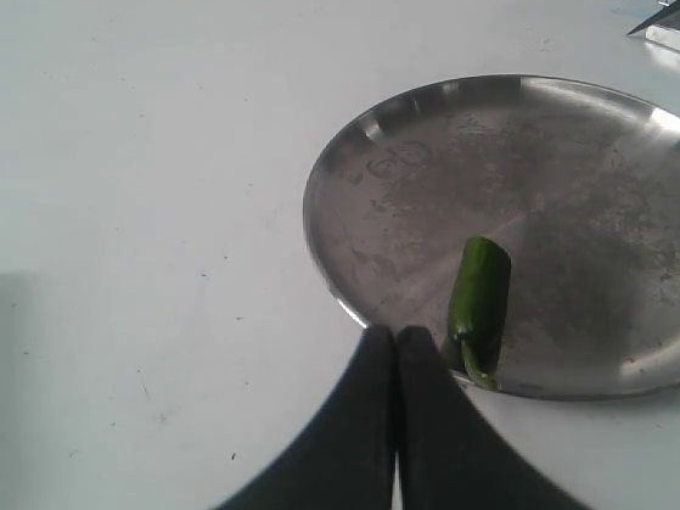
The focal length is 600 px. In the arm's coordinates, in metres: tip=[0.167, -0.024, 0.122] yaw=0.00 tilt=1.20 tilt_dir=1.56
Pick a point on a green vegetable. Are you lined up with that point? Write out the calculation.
Green vegetable: at (479, 295)
Going straight down, the gripper lands: below the picture
Error right in the picture ≈ 0.042 m
Error up in the picture ≈ 0.107 m
Picture right, in the arm's axes = (cos(yaw), sin(yaw)) = (cos(0.00), sin(0.00)) = (1.000, 0.000)
Picture up, in the arm's axes = (-sin(yaw), cos(yaw)) = (0.000, 1.000)
Move = error right · picture right + error up · picture up = 0.042 · (1.000, 0.000) + 0.107 · (0.000, 1.000) = (0.042, 0.107) m
Target = tip + move = (0.167, -0.024) + (0.042, 0.107) = (0.209, 0.083) m
Length of the move = √(0.042² + 0.107²) = 0.115 m
Lined up (within 0.02 m)? 0.115 ≥ 0.02, so no
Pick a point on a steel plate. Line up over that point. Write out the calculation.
Steel plate: at (636, 230)
Going straight down, the gripper lands: below the picture
Error right in the picture ≈ 0.136 m
Error up in the picture ≈ 0.168 m
Picture right, in the arm's axes = (cos(yaw), sin(yaw)) = (cos(0.00), sin(0.00)) = (1.000, 0.000)
Picture up, in the arm's axes = (-sin(yaw), cos(yaw)) = (0.000, 1.000)
Move = error right · picture right + error up · picture up = 0.136 · (1.000, 0.000) + 0.168 · (0.000, 1.000) = (0.136, 0.168) m
Target = tip + move = (0.167, -0.024) + (0.136, 0.168) = (0.303, 0.144) m
Length of the move = √(0.136² + 0.168²) = 0.216 m
Lined up before moving (within 0.02 m)? 0.216 ≥ 0.02, so no
